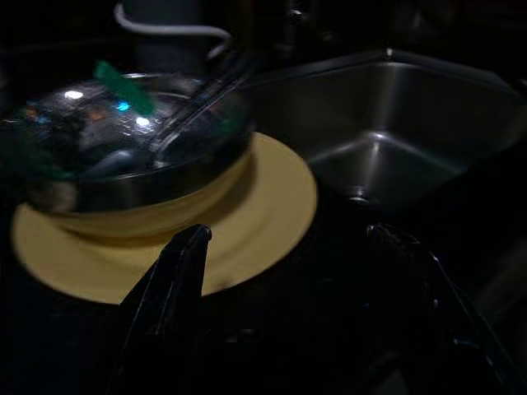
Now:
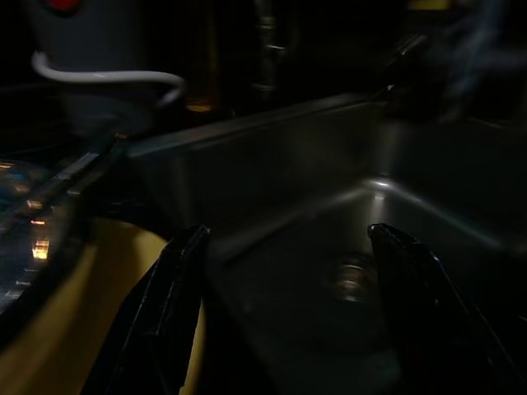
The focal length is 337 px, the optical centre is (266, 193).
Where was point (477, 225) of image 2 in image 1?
[458, 166]
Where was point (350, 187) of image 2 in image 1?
[353, 138]
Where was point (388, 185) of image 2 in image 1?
[384, 136]
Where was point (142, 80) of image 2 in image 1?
[201, 33]
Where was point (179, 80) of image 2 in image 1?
[226, 35]
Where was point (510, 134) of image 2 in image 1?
[487, 88]
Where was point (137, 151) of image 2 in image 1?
hidden
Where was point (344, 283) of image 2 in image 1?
hidden
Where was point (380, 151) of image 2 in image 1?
[379, 106]
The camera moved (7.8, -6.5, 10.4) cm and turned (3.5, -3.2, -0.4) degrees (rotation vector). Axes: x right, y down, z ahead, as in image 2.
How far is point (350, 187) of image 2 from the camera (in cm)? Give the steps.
Match in image 1: (353, 138)
Lens distortion: small
With the camera's turn undone = (353, 138) rotated by (-3.5, 3.2, 0.4) degrees = (373, 159)
Shift in y = 159 - 187 = -28 px
Pixels from centre = 159 - 193 = -34 px
Depth = (focal length × move down - pixels from centre × move ahead) / shift = (337 × (-6.5) - (-34) × 10.4) / (-28) = (-2190.5 - (-353.6)) / (-28) = -1836.9 / (-28) = 65.6 cm
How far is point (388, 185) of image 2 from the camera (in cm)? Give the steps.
Match in image 1: (384, 136)
Lens distortion: small
With the camera's turn undone = (384, 136) rotated by (-3.5, 3.2, 0.4) degrees = (405, 157)
Shift in y = 157 - 185 = -28 px
Pixels from centre = 157 - 193 = -36 px
Depth = (focal length × move down - pixels from centre × move ahead) / shift = (337 × (-6.5) - (-36) × 10.4) / (-28) = (-2190.5 - (-374.4)) / (-28) = -1816.1 / (-28) = 64.9 cm
